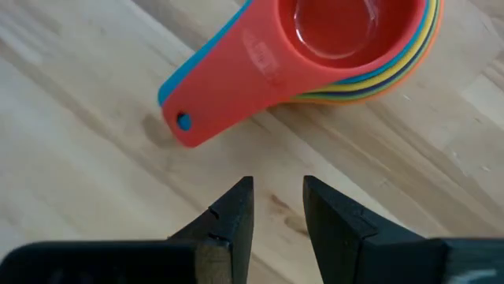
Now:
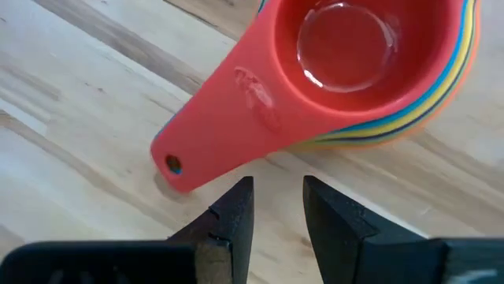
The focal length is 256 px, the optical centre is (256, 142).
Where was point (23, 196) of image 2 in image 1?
[8, 125]
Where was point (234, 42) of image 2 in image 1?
[235, 4]
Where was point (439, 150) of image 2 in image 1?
[401, 130]
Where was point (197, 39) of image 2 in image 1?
out of view
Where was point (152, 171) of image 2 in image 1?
[142, 115]
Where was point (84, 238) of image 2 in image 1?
[65, 173]
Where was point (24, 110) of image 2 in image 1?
[20, 38]
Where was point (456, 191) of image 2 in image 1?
[409, 168]
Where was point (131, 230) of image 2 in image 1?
[113, 170]
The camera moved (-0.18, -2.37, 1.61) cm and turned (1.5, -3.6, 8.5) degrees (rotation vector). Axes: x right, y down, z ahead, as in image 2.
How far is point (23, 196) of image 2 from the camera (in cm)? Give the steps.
In image 1: (8, 125)
Lens distortion: small
Corrected for the turn = (8, 125) rotated by (-1.5, 3.6, -8.5) degrees = (38, 166)
Disparity in y = 166 − 196 = -30 px
Pixels from centre = 166 − 142 = 24 px
Depth = (focal length × move down − pixels from centre × move ahead) / disparity = (256 × (-2.37) − 24 × 1.61) / (-30) = (-606.72 − 38.64) / (-30) = -645.36 / (-30) = 21.5 cm
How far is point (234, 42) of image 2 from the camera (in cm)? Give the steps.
In image 1: (235, 4)
Lens distortion: small
Corrected for the turn = (235, 4) rotated by (-1.5, 3.6, -8.5) degrees = (232, 17)
Disparity in y = 17 − 42 = -25 px
Pixels from centre = 17 − 142 = -125 px
Depth = (focal length × move down − pixels from centre × move ahead) / disparity = (256 × (-2.37) − (-125) × 1.61) / (-25) = (-606.72 − (-201.25)) / (-25) = -405.47 / (-25) = 16.2 cm
